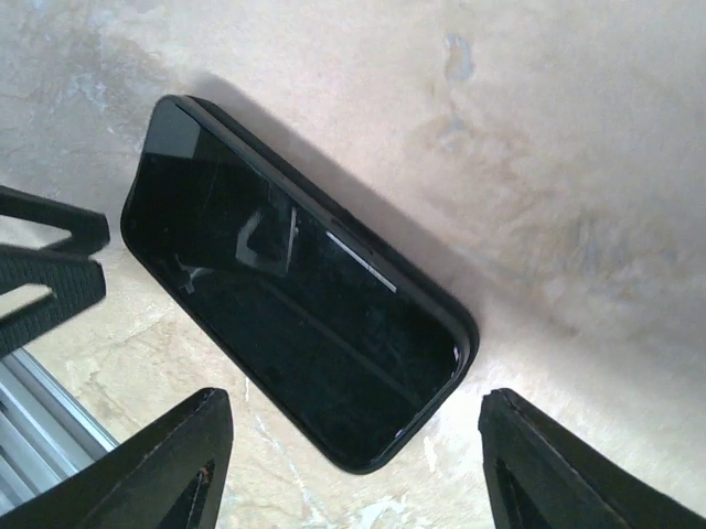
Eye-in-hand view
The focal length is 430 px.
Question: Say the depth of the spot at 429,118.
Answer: 140 millimeters

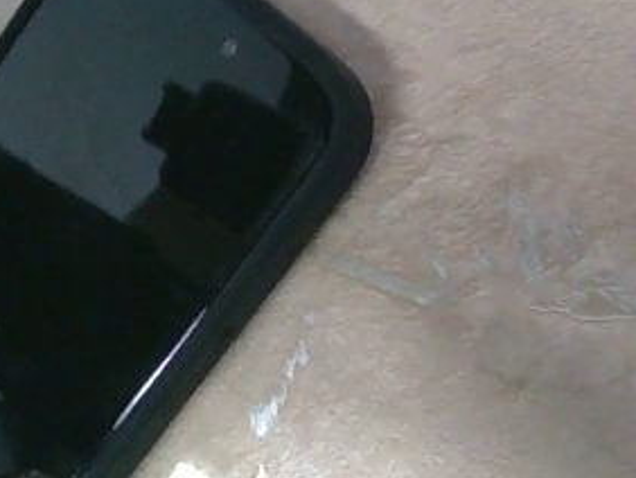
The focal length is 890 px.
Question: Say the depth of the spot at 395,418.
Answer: 151 millimeters

